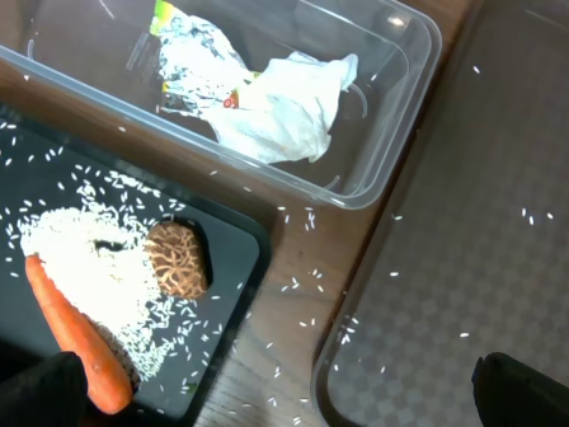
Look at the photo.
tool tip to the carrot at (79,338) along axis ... 0.172 metres
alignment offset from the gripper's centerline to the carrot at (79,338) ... 0.155 metres to the left, 0.139 metres down
